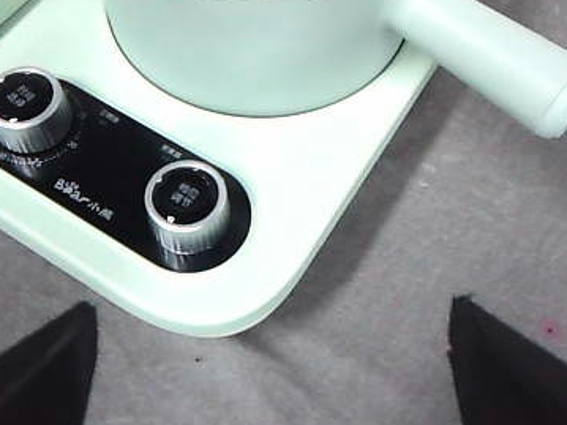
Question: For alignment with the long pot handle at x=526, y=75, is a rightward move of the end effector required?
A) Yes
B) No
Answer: A)

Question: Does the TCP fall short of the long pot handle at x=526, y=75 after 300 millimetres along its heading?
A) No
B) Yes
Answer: A)

